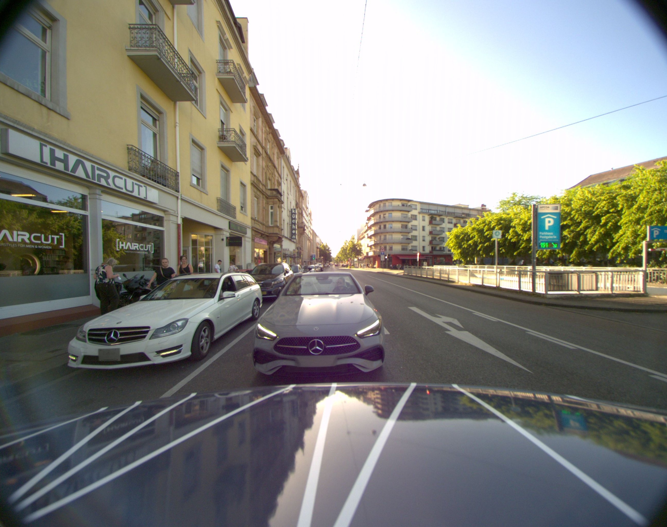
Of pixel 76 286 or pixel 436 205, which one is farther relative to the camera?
pixel 436 205

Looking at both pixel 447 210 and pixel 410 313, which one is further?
pixel 447 210

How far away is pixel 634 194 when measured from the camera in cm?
1537

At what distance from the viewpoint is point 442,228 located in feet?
224

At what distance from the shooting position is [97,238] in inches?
263

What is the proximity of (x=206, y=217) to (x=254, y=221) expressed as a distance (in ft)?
24.7

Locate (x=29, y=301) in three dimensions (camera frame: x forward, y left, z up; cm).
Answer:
(533, 696, -80)

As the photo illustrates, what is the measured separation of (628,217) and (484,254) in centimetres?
1467

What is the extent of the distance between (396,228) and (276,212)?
42.2 m

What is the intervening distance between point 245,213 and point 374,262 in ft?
182

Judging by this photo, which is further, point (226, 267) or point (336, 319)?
point (226, 267)

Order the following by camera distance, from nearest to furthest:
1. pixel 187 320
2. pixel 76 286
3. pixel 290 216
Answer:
pixel 187 320, pixel 76 286, pixel 290 216

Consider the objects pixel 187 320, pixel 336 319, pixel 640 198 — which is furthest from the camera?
pixel 640 198

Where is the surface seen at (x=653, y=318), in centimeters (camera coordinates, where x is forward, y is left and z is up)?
(692, -942, -156)

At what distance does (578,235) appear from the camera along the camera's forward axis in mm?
18852

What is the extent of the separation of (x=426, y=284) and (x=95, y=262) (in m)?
17.9

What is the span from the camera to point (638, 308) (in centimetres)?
772

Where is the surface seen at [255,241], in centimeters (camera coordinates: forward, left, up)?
(1985, 674, 209)

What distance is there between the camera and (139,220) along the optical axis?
35.1 ft

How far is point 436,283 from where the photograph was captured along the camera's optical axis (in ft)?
58.0

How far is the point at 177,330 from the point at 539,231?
13.4 meters

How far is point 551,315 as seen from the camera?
7567mm

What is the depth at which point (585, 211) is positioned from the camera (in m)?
18.1
